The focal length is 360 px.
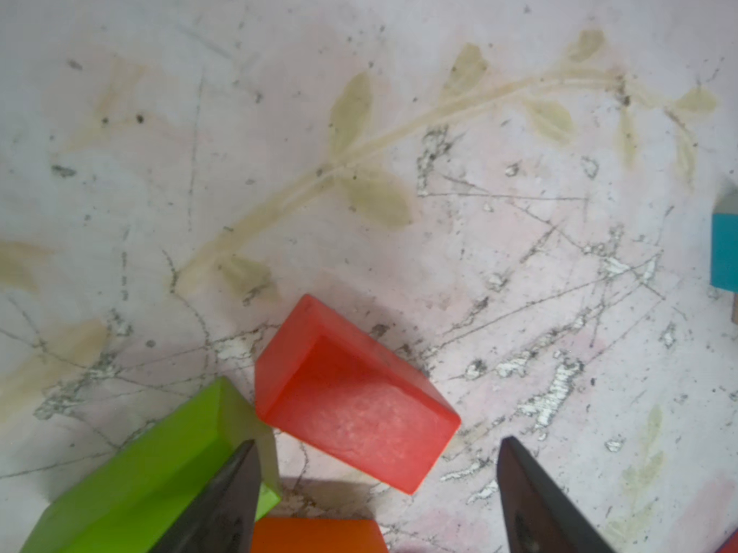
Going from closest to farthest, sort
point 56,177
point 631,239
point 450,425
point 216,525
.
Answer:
point 216,525, point 56,177, point 450,425, point 631,239

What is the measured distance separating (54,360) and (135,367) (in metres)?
0.02

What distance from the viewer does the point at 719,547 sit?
271mm

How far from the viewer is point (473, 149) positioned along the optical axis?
13.2 cm

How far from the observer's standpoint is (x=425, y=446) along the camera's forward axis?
0.12 m

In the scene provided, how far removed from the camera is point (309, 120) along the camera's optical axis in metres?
0.11

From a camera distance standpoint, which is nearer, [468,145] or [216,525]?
[216,525]

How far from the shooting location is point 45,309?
10.3 cm

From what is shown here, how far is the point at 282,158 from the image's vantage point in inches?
4.43

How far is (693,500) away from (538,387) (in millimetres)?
179

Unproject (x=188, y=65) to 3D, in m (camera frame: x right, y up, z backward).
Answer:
(-0.050, 0.055, -0.099)

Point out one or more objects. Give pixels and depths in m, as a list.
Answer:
- red block [351, 410]: 0.108 m
- green block [138, 495]: 0.094 m

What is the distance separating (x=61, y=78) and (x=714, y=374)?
33.1 centimetres

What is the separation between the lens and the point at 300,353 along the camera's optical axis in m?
0.10

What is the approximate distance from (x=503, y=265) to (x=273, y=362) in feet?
0.32

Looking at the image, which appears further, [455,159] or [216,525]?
[455,159]

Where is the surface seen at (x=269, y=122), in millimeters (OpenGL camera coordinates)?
(-30, 44, -109)

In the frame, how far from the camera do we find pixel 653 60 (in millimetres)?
149
